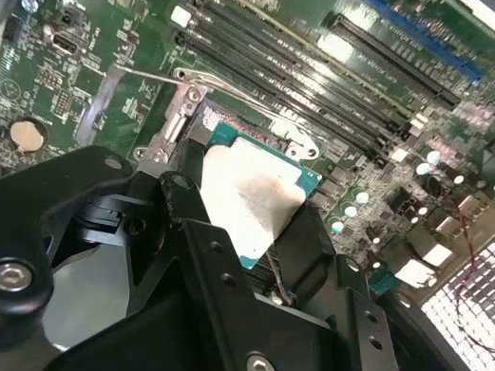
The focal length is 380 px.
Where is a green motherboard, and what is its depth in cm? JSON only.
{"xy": [385, 68], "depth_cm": 21.5}
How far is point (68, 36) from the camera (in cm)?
20.4
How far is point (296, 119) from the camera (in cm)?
23.1
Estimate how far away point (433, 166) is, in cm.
24.6
